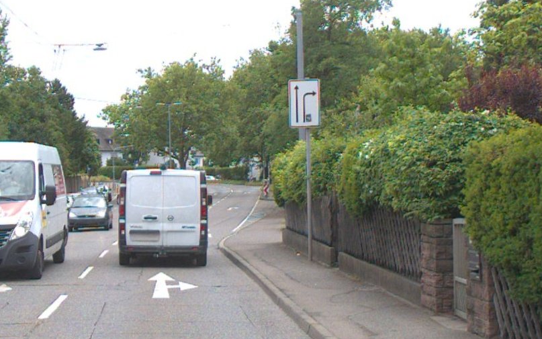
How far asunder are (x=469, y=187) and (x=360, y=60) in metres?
48.9

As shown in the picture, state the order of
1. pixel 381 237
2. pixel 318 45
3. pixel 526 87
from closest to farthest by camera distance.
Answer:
pixel 381 237, pixel 526 87, pixel 318 45

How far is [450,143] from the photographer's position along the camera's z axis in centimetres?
1235

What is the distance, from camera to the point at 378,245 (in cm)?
1575

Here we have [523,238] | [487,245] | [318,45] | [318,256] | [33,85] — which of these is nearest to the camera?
[523,238]

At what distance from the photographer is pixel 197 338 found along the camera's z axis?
1108 centimetres

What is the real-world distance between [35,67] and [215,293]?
62.1 meters

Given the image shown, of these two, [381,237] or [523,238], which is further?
[381,237]

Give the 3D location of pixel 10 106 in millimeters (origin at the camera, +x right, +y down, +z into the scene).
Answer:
(-15551, -3613, 63891)

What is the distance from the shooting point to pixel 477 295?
1069 centimetres

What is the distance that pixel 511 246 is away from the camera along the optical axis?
9.05 meters

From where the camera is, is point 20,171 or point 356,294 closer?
point 356,294

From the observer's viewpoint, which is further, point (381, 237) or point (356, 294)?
point (381, 237)

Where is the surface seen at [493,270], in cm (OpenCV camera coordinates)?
(206, 90, 1025)

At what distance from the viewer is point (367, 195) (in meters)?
15.4

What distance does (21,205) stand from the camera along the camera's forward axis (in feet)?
62.5

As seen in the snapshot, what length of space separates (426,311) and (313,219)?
10717 millimetres

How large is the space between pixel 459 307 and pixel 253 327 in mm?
2293

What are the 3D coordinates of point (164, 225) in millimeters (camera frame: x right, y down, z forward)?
(-2106, 1060, 21385)

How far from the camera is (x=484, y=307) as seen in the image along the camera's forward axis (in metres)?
10.5

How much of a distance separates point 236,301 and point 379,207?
244 centimetres

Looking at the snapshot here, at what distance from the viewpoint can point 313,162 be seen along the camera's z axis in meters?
21.8

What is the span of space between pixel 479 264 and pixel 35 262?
1037 cm
